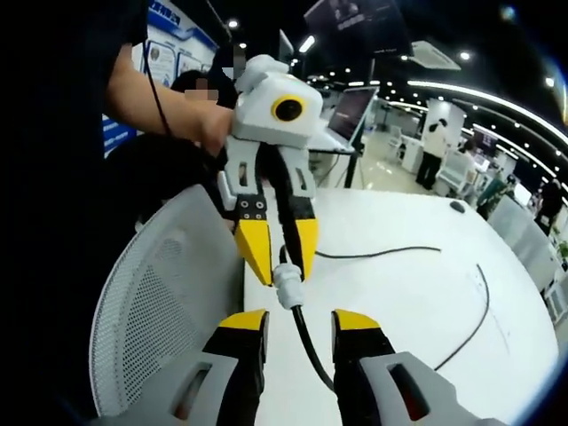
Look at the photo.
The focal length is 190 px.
- For this image, determine the depth of the spot at (352, 301).
- 30.0 centimetres.
- What depth would a depth sensor at the camera report for the spot at (410, 90)?
- 397.4 centimetres.
- How far are the spot at (352, 301) and the spot at (410, 90) from each other?
- 668.8 centimetres.
